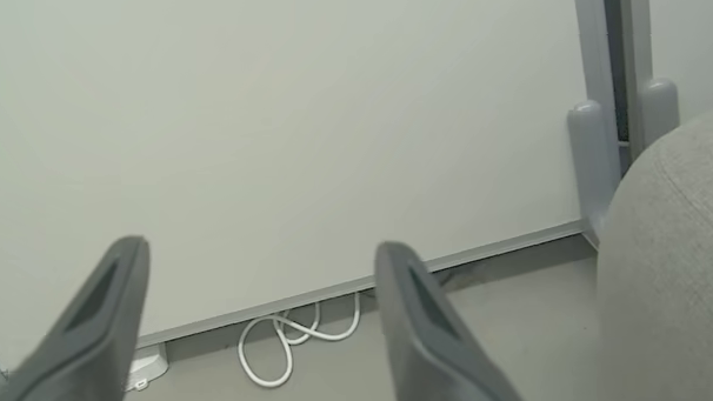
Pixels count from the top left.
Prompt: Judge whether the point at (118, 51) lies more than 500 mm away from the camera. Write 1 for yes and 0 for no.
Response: 1

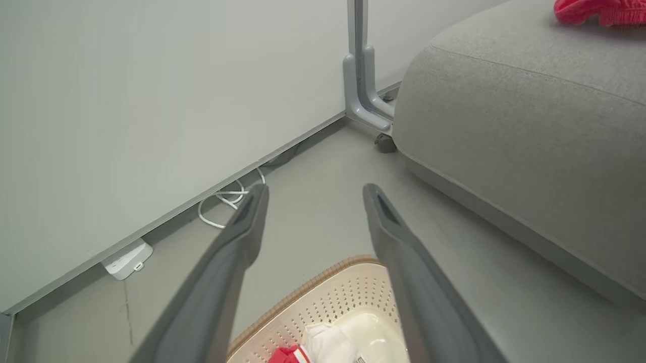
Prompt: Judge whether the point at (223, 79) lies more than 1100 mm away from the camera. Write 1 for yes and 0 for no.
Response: 0

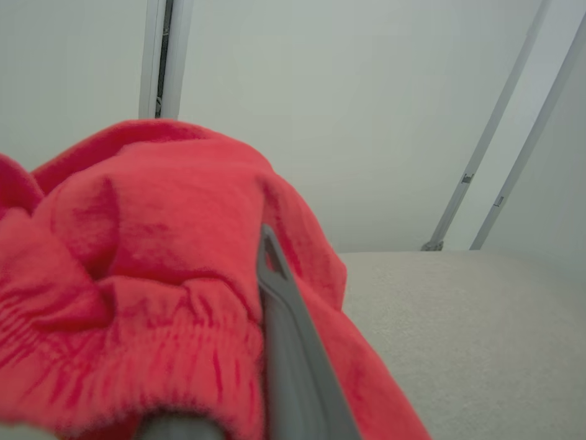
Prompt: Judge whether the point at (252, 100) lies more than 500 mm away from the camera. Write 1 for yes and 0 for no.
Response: 1

